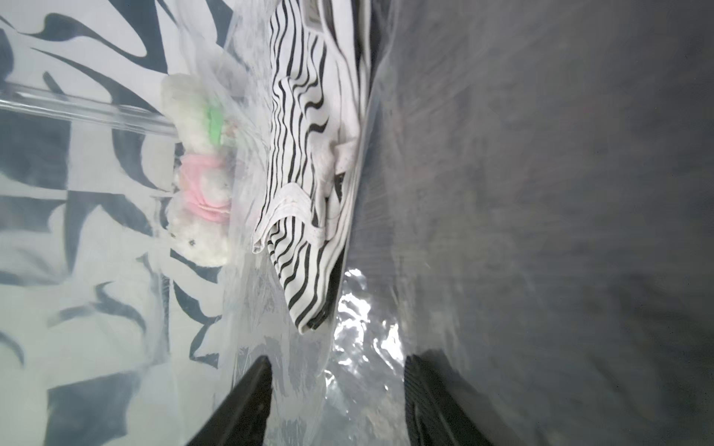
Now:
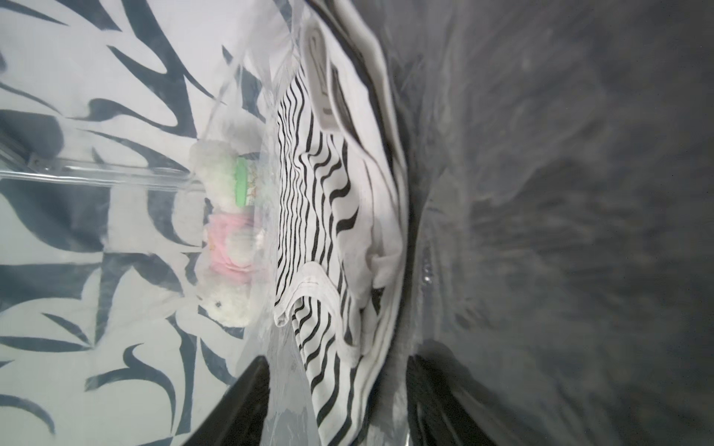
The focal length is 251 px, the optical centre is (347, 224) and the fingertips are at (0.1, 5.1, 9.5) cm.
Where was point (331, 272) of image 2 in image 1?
[305, 184]
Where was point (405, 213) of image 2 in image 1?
[364, 107]
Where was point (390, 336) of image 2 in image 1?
[350, 220]
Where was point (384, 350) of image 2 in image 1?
[344, 233]
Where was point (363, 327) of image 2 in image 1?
[327, 214]
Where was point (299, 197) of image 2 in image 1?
[277, 127]
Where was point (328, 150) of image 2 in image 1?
[307, 73]
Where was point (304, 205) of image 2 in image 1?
[281, 134]
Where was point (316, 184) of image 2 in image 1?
[294, 106]
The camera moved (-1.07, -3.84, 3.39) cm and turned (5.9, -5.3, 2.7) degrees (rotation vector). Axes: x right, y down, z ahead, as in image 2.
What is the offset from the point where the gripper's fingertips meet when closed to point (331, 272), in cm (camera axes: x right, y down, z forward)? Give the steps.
Same point in image 1: (305, 184)
Lens distortion: small, but non-square pixels can throw off triangulation
Depth: about 13.8 cm
Right of the camera = (x - centre x) * depth / focal length = (331 - 347) * 13.8 / 251 = -0.9 cm
Down from the camera = (y - centre y) * depth / focal length = (272 - 224) * 13.8 / 251 = 2.6 cm
Offset = (right, down, depth) - fingertips = (-0.9, 2.6, 13.8) - (0.1, 5.1, 9.5) = (-1.0, -2.5, 4.3) cm
Between the fingers? no
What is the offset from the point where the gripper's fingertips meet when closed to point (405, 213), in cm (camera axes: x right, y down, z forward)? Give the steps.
Same point in image 1: (364, 107)
Lens distortion: small, but non-square pixels can throw off triangulation
Depth: about 10.1 cm
Right of the camera = (x - centre x) * depth / focal length = (405 - 347) * 10.1 / 251 = 2.3 cm
Down from the camera = (y - centre y) * depth / focal length = (213 - 224) * 10.1 / 251 = -0.4 cm
Offset = (right, down, depth) - fingertips = (2.3, -0.4, 10.1) - (0.1, 5.1, 9.5) = (2.2, -5.5, 0.6) cm
Between the fingers? no
